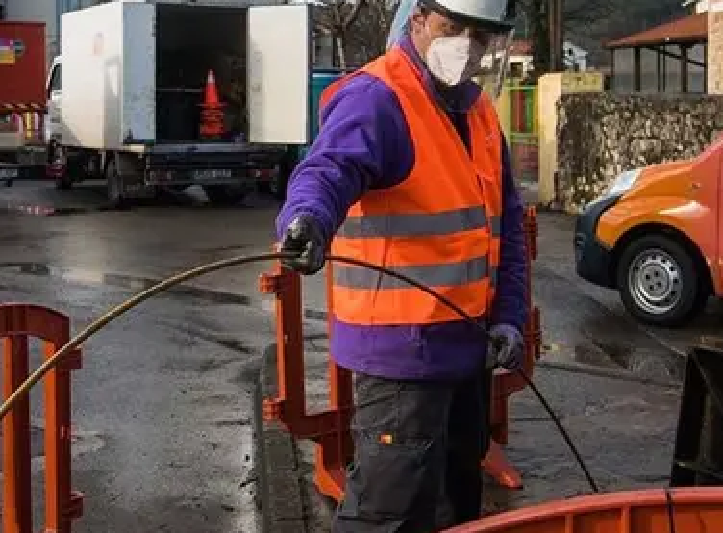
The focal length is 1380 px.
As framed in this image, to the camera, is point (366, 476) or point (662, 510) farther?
point (366, 476)

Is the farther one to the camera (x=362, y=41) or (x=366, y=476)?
(x=362, y=41)

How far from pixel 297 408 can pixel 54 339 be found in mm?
1532

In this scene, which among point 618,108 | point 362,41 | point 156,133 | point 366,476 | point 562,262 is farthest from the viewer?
point 362,41

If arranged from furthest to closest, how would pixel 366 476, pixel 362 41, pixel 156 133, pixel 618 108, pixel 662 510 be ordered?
1. pixel 362 41
2. pixel 156 133
3. pixel 618 108
4. pixel 366 476
5. pixel 662 510

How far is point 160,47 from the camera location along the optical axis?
22431mm

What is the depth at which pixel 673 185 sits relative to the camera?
10068 mm

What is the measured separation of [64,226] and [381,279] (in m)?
14.7

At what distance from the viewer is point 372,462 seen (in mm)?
3722

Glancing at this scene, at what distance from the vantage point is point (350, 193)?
344 cm

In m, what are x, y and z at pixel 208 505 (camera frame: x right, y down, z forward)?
(-0.66, 1.03, 5.99)

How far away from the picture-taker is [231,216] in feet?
64.0

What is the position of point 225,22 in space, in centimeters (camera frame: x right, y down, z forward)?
(-213, -384, 2169)

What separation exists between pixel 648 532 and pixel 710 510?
11 cm

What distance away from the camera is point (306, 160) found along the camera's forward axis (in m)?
3.46

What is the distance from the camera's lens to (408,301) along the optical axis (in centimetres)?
373

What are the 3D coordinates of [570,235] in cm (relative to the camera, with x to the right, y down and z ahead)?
(253, -37, 1664)

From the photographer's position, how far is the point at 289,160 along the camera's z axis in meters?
21.4

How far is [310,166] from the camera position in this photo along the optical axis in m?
3.43

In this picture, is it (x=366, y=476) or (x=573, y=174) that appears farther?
(x=573, y=174)

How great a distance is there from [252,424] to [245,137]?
14.8m

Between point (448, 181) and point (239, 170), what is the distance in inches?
676

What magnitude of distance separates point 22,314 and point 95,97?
1749 cm
